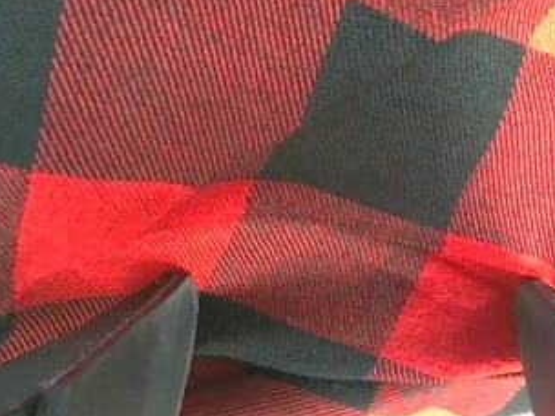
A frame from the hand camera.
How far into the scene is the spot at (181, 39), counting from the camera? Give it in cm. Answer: 10.6 cm
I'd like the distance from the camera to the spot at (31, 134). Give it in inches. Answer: 4.4 in
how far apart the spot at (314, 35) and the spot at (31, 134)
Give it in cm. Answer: 4.5 cm
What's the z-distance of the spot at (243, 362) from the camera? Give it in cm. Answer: 15.3 cm
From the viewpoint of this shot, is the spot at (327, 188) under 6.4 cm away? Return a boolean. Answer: false
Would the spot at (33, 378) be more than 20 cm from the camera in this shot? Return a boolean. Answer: false
